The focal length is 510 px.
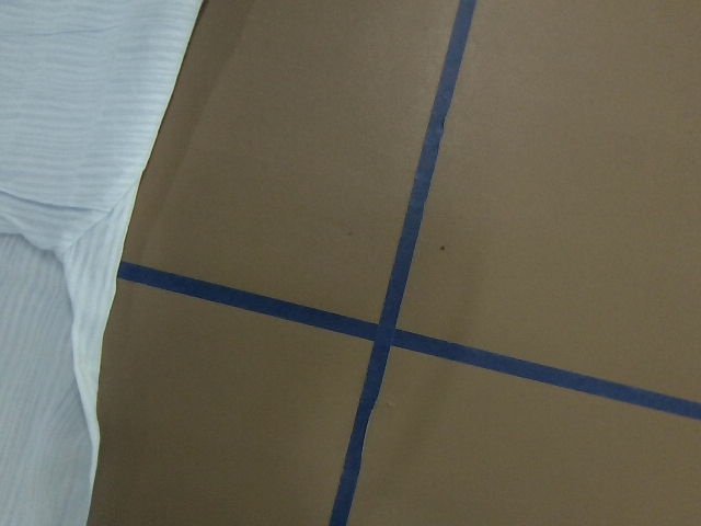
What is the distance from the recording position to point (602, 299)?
297 millimetres

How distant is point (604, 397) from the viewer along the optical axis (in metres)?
0.292

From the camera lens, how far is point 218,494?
27.4 centimetres

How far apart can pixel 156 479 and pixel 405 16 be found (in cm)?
30.0

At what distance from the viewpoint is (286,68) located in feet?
0.972

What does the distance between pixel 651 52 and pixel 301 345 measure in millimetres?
279

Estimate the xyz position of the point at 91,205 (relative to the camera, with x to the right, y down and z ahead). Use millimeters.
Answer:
(-140, -30, 273)

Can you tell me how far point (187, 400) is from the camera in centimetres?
27.7

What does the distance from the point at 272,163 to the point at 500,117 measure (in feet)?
0.452

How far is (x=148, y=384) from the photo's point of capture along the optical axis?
0.906 ft

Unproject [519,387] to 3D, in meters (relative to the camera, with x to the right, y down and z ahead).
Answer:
(0.096, 0.072, 0.290)

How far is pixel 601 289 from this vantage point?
297mm

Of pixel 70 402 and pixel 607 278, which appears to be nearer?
pixel 70 402

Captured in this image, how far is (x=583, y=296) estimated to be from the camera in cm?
29.6

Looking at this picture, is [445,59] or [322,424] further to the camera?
[445,59]

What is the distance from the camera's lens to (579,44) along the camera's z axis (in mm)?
309

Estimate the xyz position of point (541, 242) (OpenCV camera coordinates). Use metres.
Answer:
(0.111, -0.011, 0.297)

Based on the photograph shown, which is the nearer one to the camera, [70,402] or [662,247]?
[70,402]

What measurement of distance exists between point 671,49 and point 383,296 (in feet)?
0.778

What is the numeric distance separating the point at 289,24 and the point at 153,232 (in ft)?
0.476

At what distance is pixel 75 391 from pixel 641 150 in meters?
0.353
